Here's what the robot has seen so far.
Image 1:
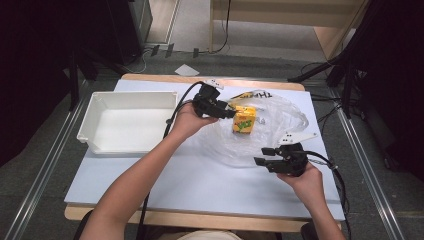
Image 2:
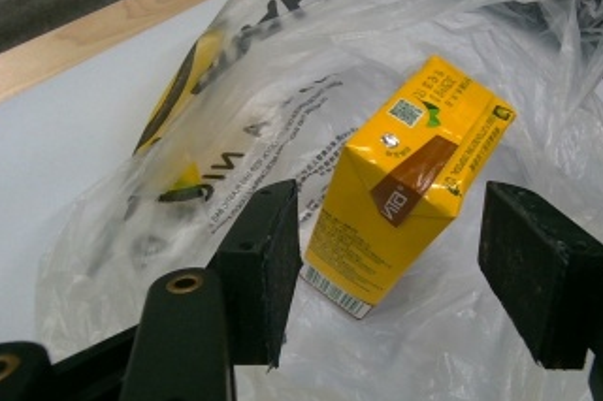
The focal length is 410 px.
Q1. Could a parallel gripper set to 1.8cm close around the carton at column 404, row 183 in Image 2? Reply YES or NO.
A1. NO

